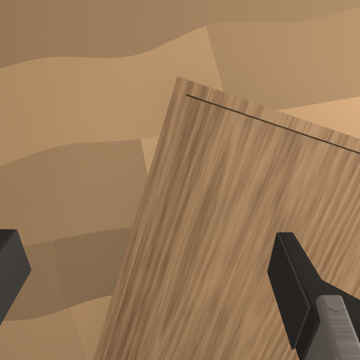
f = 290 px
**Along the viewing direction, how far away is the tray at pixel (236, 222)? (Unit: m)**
The depth is 0.195 m.

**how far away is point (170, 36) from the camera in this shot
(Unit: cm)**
The camera is 16.9 cm from point (170, 36).

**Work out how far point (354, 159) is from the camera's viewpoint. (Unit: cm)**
About 18.8 cm from the camera.

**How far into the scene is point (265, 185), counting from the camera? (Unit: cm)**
19.0 cm from the camera.

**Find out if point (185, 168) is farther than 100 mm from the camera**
Yes

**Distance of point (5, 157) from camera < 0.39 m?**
Yes

